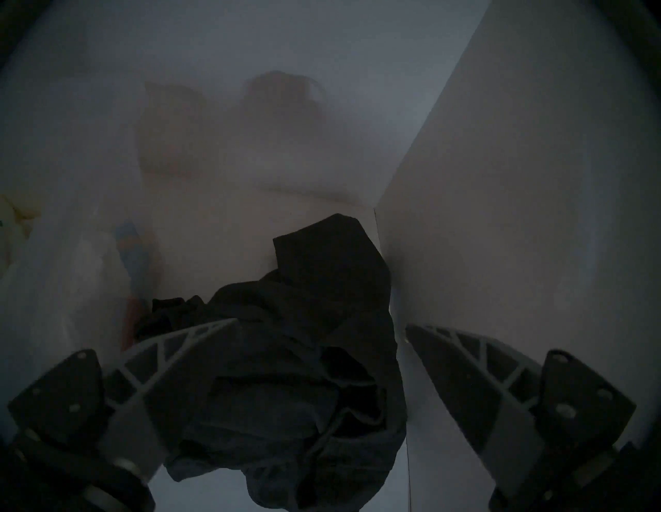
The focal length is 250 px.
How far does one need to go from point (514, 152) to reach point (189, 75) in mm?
379

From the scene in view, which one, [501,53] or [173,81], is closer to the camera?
[501,53]

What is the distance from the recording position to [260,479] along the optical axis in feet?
0.640

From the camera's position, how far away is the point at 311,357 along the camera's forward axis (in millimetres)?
196

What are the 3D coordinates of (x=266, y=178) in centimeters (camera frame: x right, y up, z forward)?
(-10.6, 12.9, 43.4)

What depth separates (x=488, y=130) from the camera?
0.752 feet

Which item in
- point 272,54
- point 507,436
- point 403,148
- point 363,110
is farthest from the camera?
point 403,148

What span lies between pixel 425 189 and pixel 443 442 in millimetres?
306

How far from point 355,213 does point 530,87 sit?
1.101 ft

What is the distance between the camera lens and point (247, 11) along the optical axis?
227 mm

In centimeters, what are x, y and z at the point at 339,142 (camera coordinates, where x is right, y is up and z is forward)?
(2.0, 16.9, 37.6)

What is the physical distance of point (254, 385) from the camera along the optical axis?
0.622 ft

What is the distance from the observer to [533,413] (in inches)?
1.88

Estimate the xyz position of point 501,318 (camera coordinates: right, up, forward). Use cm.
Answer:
(15.1, -5.7, 20.0)

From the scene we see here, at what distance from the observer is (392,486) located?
25.8cm

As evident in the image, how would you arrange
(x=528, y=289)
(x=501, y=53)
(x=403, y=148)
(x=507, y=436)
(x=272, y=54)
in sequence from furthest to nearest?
(x=403, y=148)
(x=272, y=54)
(x=501, y=53)
(x=528, y=289)
(x=507, y=436)

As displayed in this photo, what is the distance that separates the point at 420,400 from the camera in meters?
0.288

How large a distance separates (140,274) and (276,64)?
28.9 centimetres

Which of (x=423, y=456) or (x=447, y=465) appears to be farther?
(x=423, y=456)

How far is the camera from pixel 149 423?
2.15 inches

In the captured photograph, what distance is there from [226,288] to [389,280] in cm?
20.6

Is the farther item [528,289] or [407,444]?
[407,444]

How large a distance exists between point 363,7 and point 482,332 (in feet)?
1.165
